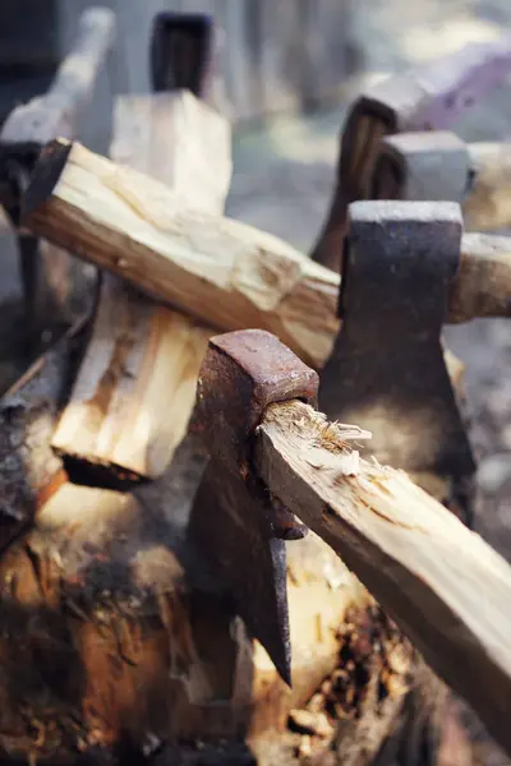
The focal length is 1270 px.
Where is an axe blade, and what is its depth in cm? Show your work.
Location: (238, 489)
Opposite edges: (240, 333), (289, 683)
Span in the image = √((289 - 240)² + (683 - 333)²) = 353 px
Physical span ≈ 18.3 cm
Depth = focal length · physical span / span in the image = 1270 · 18.3 / 353 = 65.8 cm
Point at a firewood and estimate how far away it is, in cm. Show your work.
Location: (137, 328)
Opposite edges: (114, 485), (187, 91)
Span in the image = √((187 - 114)² + (485 - 91)²) = 401 px
Physical span ≈ 26.2 cm
Depth = focal length · physical span / span in the image = 1270 · 26.2 / 401 = 83.0 cm
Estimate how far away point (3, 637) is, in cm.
77.9
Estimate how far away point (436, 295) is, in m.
0.72
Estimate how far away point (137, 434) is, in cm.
78.9
